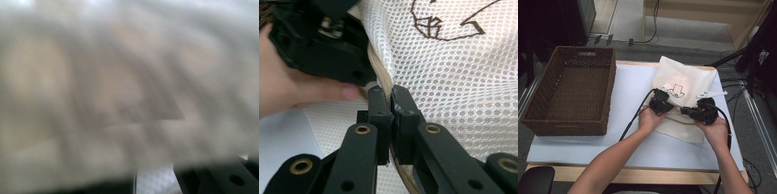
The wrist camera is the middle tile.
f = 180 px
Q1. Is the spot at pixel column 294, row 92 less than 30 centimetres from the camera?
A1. Yep

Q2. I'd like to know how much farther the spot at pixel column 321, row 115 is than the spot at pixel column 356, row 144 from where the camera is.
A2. Roughly 14.0 centimetres

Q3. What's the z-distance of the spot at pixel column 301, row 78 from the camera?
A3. Roughly 15.0 centimetres

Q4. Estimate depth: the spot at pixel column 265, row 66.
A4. Roughly 14.5 centimetres

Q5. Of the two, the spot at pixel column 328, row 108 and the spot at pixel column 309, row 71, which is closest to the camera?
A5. The spot at pixel column 309, row 71

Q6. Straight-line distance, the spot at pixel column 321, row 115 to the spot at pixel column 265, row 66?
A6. Roughly 7.9 centimetres

